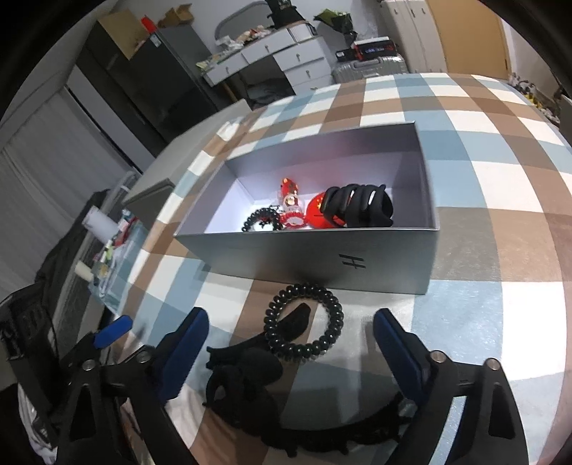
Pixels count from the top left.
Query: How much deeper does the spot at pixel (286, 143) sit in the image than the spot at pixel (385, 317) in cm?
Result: 7.0 centimeters
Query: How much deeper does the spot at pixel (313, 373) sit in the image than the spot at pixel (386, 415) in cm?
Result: 3.6 centimeters
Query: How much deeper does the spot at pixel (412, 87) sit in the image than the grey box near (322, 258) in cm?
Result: 15.7 centimeters
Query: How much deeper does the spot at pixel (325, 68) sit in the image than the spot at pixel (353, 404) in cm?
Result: 104.7 centimeters
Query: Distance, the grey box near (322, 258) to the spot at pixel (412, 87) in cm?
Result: 38.9 centimeters
